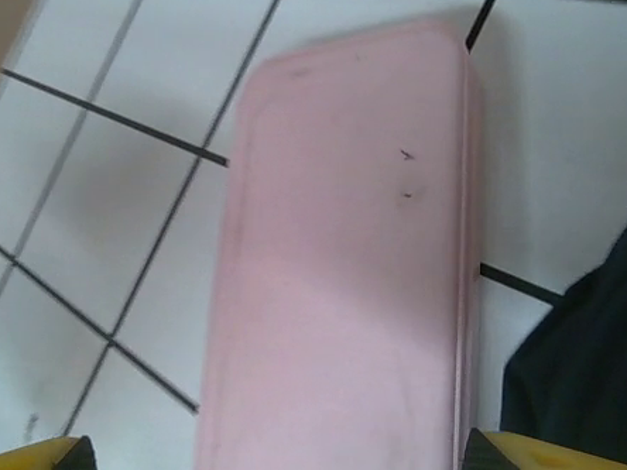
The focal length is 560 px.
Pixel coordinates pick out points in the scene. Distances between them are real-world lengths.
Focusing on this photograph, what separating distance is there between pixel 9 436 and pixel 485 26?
0.964 feet

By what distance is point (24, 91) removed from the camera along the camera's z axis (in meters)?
0.35

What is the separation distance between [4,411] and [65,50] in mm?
219

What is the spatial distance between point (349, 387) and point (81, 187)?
0.20 metres

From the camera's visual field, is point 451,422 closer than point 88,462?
No

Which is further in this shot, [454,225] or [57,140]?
[57,140]

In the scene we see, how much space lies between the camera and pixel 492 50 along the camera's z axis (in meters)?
0.21

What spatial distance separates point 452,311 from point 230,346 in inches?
3.03

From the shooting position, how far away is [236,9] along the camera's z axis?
0.28 meters

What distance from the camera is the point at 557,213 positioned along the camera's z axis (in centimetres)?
18.5

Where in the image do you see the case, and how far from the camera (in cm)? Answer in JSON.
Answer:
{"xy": [345, 323], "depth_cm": 17.5}

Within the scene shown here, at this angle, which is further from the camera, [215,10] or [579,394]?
[215,10]

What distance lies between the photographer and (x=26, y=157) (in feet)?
1.09

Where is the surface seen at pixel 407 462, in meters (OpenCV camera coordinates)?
(0.026, 0.064, 0.156)

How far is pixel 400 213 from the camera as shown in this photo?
0.18 meters

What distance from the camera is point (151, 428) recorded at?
23.4cm

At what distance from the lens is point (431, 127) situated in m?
0.18

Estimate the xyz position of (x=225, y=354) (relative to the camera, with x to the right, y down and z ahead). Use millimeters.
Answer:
(-31, 42, 193)
